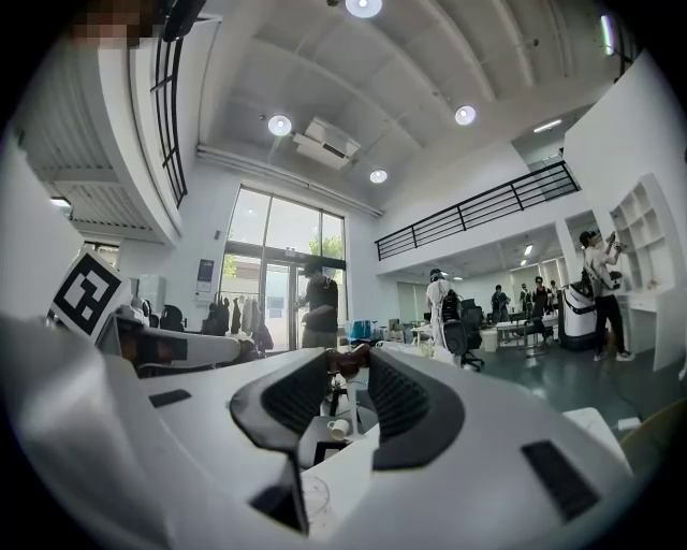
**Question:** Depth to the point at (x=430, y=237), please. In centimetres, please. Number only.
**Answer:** 416.6

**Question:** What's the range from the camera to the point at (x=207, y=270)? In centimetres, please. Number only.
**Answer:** 268.8

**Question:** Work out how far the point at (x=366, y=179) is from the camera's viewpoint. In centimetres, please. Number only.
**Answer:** 559.8

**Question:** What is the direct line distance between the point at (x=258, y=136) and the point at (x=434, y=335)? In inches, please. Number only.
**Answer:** 240.5

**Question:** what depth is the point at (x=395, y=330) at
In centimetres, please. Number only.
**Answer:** 510.5

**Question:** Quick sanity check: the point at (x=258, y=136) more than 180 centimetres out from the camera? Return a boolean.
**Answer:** true

